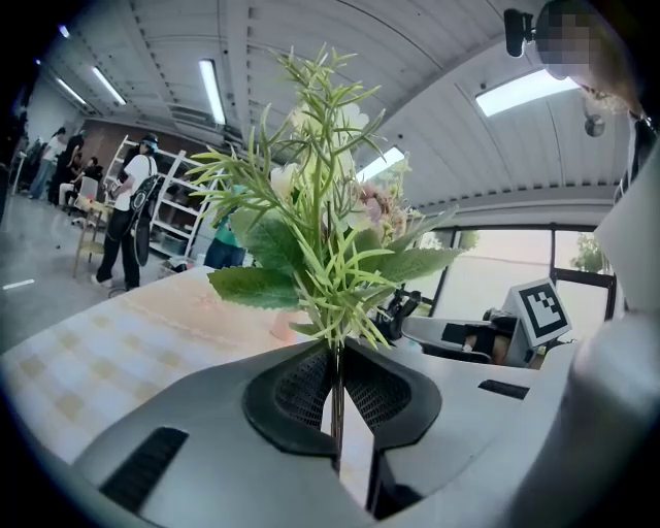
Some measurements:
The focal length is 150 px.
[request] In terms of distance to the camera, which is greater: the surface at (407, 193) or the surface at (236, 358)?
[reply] Comparing the surface at (407, 193) with the surface at (236, 358), the object at greater depth is the surface at (407, 193).
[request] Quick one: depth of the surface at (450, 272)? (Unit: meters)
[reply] The surface at (450, 272) sits 2.47 meters from the camera.
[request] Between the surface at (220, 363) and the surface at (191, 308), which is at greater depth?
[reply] Of the pair the surface at (220, 363) and the surface at (191, 308), the one farther out is the surface at (191, 308).
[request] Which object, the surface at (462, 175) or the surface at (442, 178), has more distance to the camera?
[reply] As for the surface at (462, 175) and the surface at (442, 178), the farther away is the surface at (442, 178).
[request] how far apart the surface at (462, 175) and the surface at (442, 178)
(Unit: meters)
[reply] Measured in 3D, the distance from the surface at (462, 175) to the surface at (442, 178) is 0.32 meters.
